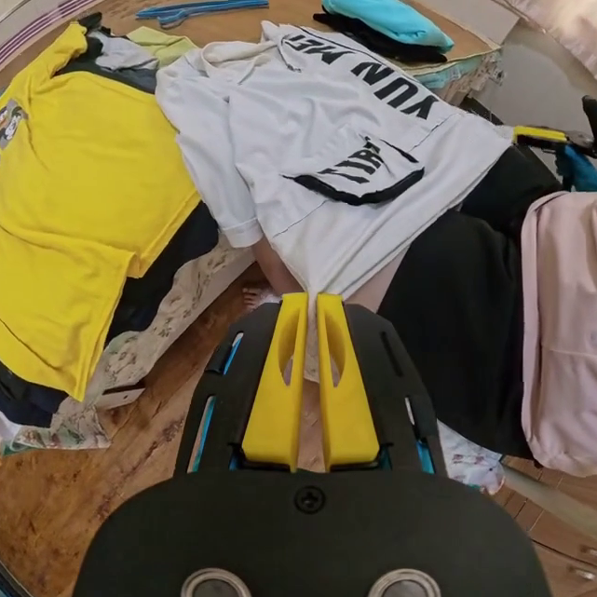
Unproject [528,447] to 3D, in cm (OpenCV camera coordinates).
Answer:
(26.0, 17.3, 19.7)

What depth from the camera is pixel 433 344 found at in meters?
0.227

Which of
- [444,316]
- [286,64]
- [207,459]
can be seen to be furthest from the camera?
[286,64]

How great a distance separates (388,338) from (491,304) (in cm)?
17.8

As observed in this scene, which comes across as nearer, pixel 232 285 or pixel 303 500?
pixel 303 500

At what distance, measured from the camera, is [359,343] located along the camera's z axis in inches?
3.64

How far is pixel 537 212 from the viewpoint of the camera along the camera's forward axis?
0.215 meters

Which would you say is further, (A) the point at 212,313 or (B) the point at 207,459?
(A) the point at 212,313

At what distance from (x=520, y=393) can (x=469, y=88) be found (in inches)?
63.85

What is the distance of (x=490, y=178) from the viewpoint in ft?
0.914

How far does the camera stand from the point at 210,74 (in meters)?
0.325

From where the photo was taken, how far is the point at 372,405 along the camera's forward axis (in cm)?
7.1

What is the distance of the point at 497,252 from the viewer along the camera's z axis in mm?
212

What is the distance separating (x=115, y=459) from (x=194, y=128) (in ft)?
3.416

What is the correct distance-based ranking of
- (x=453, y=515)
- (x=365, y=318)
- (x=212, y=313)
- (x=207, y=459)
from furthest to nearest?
1. (x=212, y=313)
2. (x=365, y=318)
3. (x=207, y=459)
4. (x=453, y=515)

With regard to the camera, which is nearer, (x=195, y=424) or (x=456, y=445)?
(x=195, y=424)

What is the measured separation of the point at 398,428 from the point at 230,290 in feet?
2.749

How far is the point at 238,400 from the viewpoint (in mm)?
74

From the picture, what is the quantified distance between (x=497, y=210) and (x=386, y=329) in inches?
12.28

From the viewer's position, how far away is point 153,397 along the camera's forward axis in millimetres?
771

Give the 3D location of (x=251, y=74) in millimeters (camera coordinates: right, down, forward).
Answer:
(-90, -383, 353)

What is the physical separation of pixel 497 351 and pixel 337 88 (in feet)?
1.443

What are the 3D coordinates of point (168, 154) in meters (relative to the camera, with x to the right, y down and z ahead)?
(-0.168, -0.181, 0.284)
